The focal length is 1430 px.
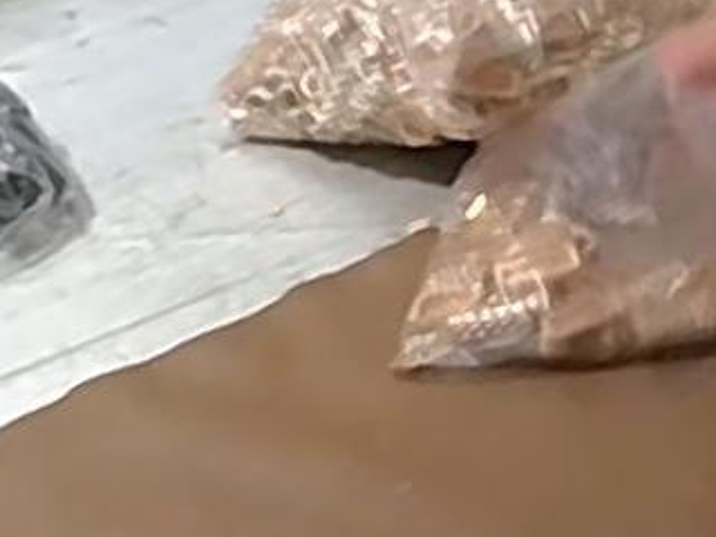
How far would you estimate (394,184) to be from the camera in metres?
0.70

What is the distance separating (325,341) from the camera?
2.089 ft

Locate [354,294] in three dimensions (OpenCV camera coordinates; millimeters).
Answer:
(-1, 12, 653)

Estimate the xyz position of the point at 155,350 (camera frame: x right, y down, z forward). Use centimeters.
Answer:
(-8.8, 3.7, 63.8)

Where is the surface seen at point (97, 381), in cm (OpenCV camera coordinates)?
(-11.1, 4.9, 62.5)

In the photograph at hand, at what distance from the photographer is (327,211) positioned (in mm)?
692

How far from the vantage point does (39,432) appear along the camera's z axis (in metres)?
0.60

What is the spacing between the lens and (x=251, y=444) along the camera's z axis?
0.59 meters

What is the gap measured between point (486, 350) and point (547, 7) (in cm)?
15.7

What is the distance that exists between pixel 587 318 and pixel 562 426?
0.159 ft

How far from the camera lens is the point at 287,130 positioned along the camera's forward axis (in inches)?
27.82

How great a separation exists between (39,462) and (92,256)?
0.407 ft

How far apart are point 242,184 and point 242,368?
0.378ft

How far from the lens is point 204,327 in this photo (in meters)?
0.65

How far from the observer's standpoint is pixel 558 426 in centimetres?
58.3

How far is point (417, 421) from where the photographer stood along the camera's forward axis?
23.30 inches
